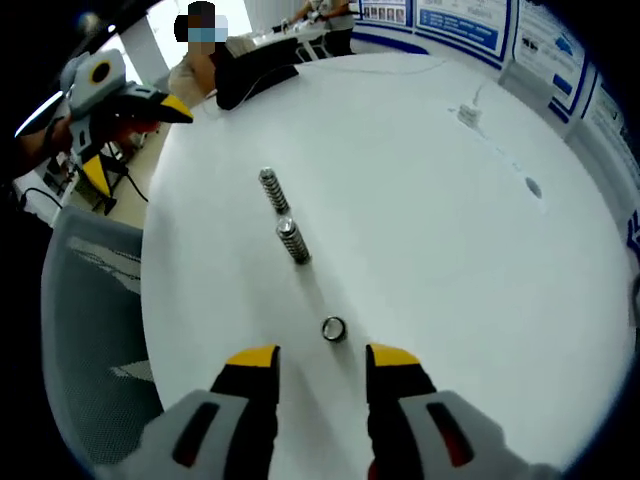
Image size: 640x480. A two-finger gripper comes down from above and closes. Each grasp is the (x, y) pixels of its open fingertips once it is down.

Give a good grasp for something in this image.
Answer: [[275, 256], [315, 234]]

